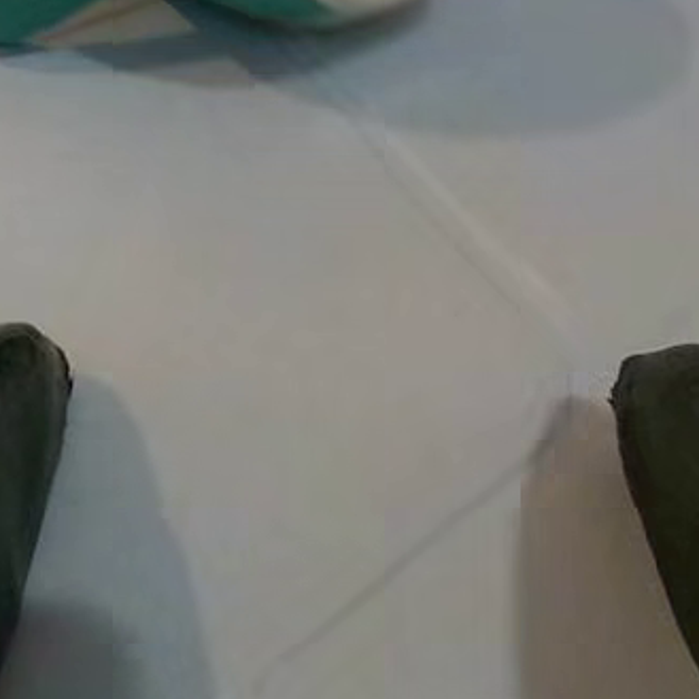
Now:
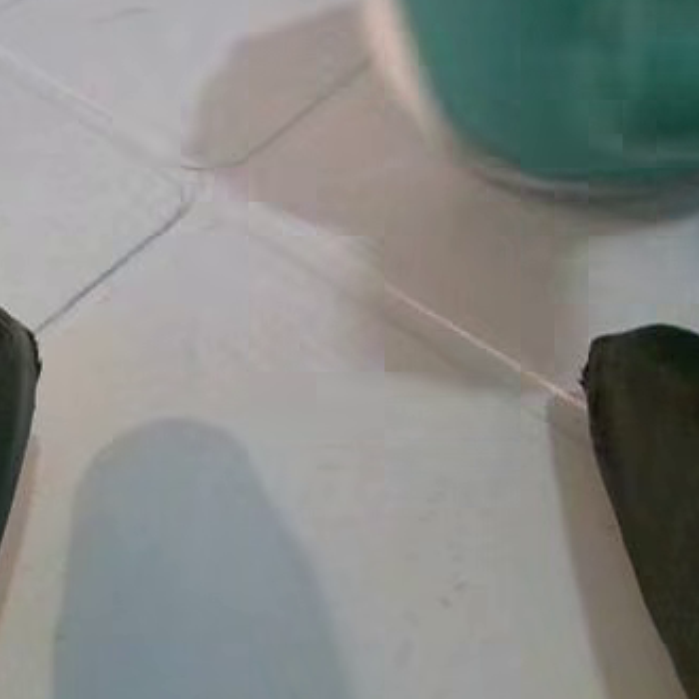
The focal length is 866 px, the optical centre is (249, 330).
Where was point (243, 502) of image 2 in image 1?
[172, 217]
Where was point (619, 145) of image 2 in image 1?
moved
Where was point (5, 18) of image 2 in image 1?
out of view
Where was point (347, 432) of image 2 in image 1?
[277, 192]
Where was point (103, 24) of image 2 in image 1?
out of view
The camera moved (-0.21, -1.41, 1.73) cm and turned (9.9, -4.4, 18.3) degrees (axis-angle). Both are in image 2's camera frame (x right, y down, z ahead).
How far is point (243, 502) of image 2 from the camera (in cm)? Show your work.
Same point in image 1: (172, 217)
Lens distortion: small
With the camera's turn undone = (172, 217) rotated by (-9.9, 4.4, -18.3) degrees = (230, 384)
Shift in y = 384 - 502 = -118 px
Pixels from centre = 384 - 330 = 54 px
Depth = (focal length * move down - pixels from centre * move ahead) / shift = (866 * (-1.41) - 54 * 1.73) / (-118) = (-1221.06 - 93.42) / (-118) = -1314.48 / (-118) = 11.1 cm
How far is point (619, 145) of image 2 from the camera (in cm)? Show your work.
Same point in image 1: it moved, so can't triangulate
Estimated depth ~ 12.4 cm
